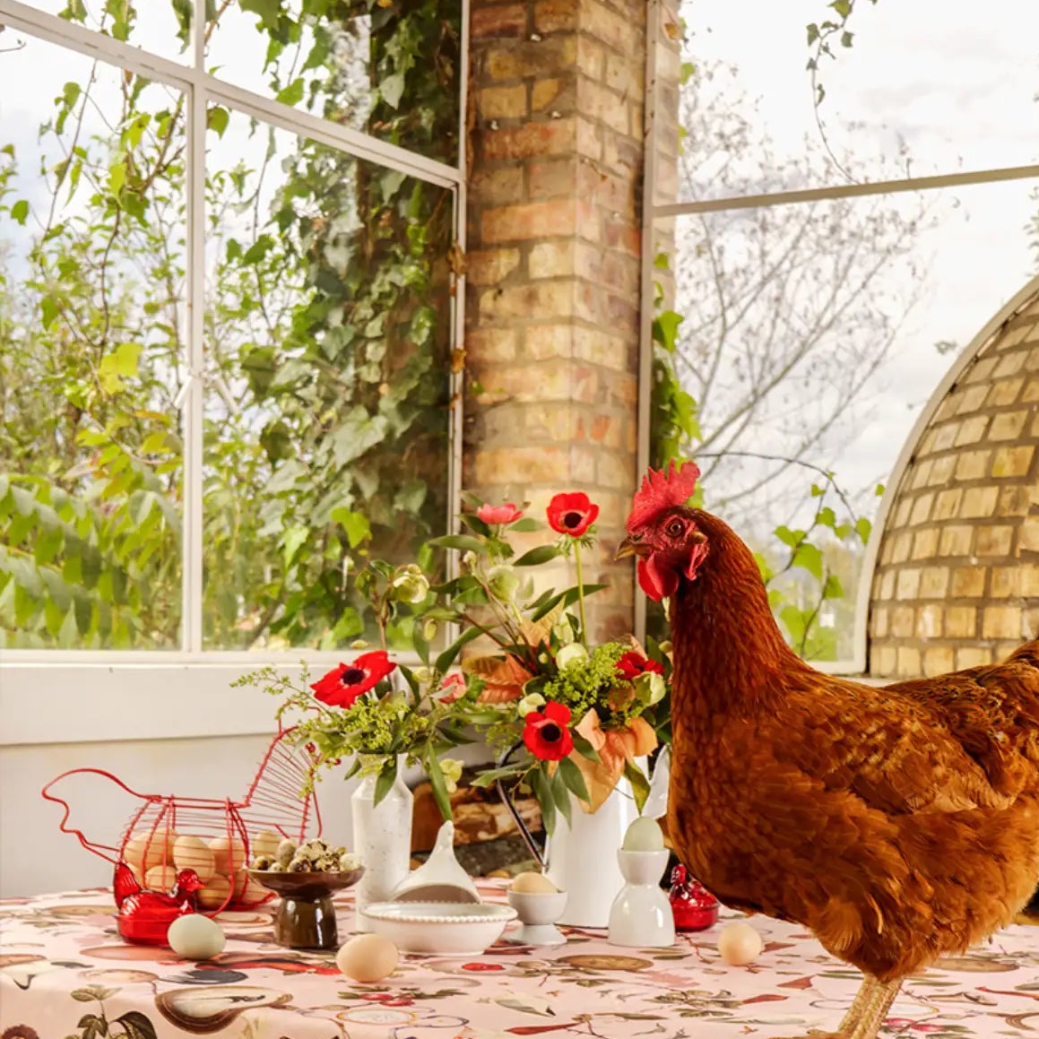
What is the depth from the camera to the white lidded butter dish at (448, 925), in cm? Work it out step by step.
Edges: (362, 916), (514, 918)
True size parallel to the image plane ≈ 19.1 cm
Size in pixels = √((514 − 362)² + (918 − 916)²) = 152 px
Focal length ≈ 1580 px
Depth = focal length × true size / size in pixels = 1580 × 19.1 / 152 = 198.5 cm
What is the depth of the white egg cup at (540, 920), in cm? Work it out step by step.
Edges: (507, 897), (567, 897)
True size parallel to the image plane ≈ 7.8 cm
Size in pixels = 567 − 507 = 60 px
Depth = focal length × true size / size in pixels = 1580 × 7.8 / 60 = 205.4 cm
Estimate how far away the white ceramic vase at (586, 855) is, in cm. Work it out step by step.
Edges: (621, 780), (591, 928)
True size parallel to the image plane ≈ 20.9 cm
Size in pixels = √((621 − 591)² + (928 − 780)²) = 151 px
Depth = focal length × true size / size in pixels = 1580 × 20.9 / 151 = 218.7 cm
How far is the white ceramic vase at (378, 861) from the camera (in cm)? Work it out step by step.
Edges: (361, 782), (366, 929)
True size parallel to the image plane ≈ 20.4 cm
Size in pixels = √((366 − 361)² + (929 − 782)²) = 147 px
Depth = focal length × true size / size in pixels = 1580 × 20.4 / 147 = 219.3 cm
